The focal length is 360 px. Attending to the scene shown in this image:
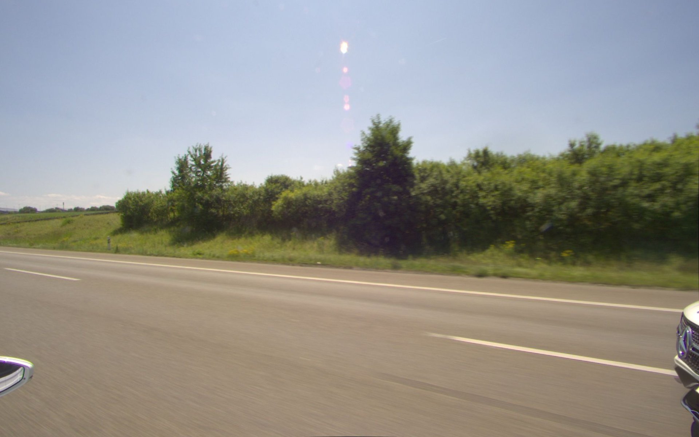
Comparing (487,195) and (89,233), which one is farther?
(89,233)

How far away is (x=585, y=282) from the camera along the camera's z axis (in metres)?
10.4

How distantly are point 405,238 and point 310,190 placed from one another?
8639 millimetres

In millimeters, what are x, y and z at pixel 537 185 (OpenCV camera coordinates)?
(10032, -2032, 19100)

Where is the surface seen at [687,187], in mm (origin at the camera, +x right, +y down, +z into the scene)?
(13906, -1482, 14713)

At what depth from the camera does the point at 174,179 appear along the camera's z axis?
39206 millimetres

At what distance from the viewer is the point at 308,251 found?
64.3ft

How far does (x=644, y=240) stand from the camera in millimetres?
16175

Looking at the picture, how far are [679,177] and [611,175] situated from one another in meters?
2.57

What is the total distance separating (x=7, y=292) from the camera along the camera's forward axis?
839 cm

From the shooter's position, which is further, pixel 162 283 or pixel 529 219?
pixel 529 219

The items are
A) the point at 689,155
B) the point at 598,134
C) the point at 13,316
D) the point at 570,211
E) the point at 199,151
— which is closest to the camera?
the point at 13,316

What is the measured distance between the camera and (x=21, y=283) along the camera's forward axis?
9909 millimetres

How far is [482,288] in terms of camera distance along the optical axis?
30.1 ft

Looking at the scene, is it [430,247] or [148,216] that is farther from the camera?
[148,216]

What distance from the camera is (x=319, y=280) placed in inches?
417

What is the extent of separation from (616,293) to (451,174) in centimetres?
1312

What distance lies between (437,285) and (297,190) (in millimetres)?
19251

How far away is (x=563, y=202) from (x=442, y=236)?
19.9 ft

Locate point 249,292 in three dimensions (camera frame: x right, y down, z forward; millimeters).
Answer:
(-2407, 1557, 8536)

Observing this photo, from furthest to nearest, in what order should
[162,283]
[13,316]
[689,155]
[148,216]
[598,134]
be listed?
[148,216], [598,134], [689,155], [162,283], [13,316]

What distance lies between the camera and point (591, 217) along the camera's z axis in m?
17.0

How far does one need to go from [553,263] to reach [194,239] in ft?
85.6
